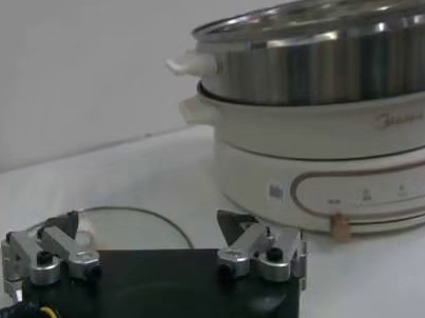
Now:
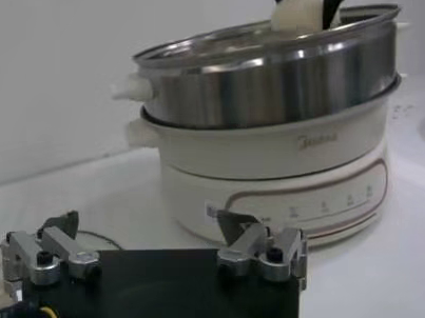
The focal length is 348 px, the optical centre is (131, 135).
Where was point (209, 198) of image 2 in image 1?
[272, 178]
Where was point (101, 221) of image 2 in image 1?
[150, 199]
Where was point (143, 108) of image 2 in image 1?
[200, 85]
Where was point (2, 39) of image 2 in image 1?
[50, 16]
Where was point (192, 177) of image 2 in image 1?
[255, 156]
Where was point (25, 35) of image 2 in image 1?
[73, 11]
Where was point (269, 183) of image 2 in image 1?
[342, 164]
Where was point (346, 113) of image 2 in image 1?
out of view
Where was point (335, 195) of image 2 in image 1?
[415, 178]
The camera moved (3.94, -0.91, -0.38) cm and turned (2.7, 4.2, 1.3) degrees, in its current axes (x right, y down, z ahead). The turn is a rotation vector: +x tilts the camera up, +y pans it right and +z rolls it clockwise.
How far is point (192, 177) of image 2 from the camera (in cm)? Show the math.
In image 1: (255, 156)
Lens distortion: small
Corrected for the turn = (255, 156) rotated by (-2.7, -4.2, -1.3) degrees = (228, 169)
Parallax in x = 228 - 192 = 36 px
Pixels from centre = 228 - 131 = 97 px
Depth = (focal length * move right - pixels from centre * move ahead) / parallax = (348 * 3.94 - 97 * (-0.38)) / 36 = (1371.12 - (-36.86)) / 36 = 1407.98 / 36 = 39.1 cm
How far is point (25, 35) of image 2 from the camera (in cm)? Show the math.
In image 1: (73, 11)
Lens distortion: small
Corrected for the turn = (73, 11) rotated by (-2.7, -4.2, -1.3) degrees = (45, 29)
Parallax in x = 45 - 25 = 20 px
Pixels from centre = 45 - 131 = -86 px
Depth = (focal length * move right - pixels from centre * move ahead) / parallax = (348 * 3.94 - (-86) * (-0.38)) / 20 = (1371.12 - 32.68) / 20 = 1338.44 / 20 = 66.9 cm
